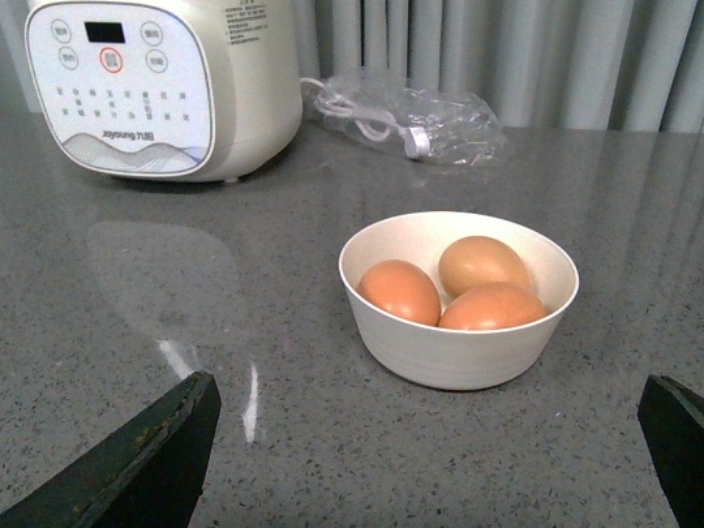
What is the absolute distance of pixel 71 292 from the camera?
13.21 inches

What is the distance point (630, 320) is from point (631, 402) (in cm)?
7.3

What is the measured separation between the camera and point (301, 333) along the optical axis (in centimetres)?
29.2

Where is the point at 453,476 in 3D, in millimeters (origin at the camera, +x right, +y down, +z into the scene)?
(41, 86, 206)

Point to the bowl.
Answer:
[458,297]

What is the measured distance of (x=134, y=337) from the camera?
293mm

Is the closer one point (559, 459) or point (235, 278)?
point (559, 459)

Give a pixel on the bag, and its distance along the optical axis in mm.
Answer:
(410, 115), 557 mm

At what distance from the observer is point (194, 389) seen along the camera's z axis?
0.303 feet

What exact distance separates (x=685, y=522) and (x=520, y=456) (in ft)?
0.45

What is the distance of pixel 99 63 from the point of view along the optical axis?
409mm

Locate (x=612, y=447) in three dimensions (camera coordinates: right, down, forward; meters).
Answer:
(0.112, 0.079, 0.216)

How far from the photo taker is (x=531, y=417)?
23.2 cm

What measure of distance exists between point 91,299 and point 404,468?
227 mm

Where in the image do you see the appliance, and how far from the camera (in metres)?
(162,71), 0.404 metres

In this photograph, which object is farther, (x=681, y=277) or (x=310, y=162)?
(x=310, y=162)

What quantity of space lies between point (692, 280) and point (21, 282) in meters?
0.44

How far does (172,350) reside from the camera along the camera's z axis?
283 millimetres

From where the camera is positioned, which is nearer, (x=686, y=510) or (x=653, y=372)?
(x=686, y=510)

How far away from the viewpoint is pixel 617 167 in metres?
0.53
